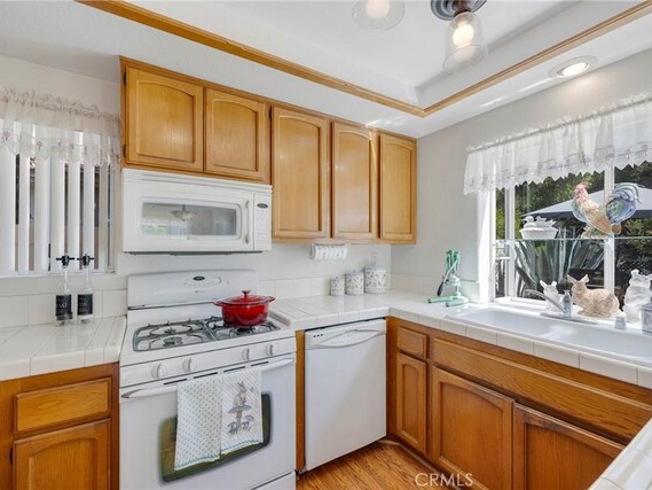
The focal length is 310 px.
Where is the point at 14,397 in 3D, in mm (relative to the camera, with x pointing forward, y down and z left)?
(1093, 536, 1095)

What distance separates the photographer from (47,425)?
1.14 meters

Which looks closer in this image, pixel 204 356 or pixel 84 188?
pixel 204 356

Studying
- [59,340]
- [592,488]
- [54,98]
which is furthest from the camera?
[54,98]

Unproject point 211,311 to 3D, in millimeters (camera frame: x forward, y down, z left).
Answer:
(1893, 402, 694)

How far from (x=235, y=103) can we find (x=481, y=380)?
6.44 feet

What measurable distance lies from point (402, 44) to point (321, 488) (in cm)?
243

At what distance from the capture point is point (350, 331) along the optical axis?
184 centimetres

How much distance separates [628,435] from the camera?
1074 millimetres

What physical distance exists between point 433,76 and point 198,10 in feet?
4.60

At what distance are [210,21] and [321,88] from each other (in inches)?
25.3

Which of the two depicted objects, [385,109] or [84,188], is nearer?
[84,188]

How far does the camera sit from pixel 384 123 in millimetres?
2323

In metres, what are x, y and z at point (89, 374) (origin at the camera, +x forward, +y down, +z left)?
(1.20, 0.50, 0.91)

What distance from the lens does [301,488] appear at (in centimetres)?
170

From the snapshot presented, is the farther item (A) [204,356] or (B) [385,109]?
(B) [385,109]

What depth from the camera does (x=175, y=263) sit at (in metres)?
1.89

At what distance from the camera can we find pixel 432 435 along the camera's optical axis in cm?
178

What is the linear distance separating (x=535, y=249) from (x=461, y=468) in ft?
4.45

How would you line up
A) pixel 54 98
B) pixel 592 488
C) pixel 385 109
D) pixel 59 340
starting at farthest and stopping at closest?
pixel 385 109
pixel 54 98
pixel 59 340
pixel 592 488

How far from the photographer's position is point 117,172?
1758 millimetres

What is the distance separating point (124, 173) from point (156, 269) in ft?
1.98

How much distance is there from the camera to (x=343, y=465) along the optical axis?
6.20ft
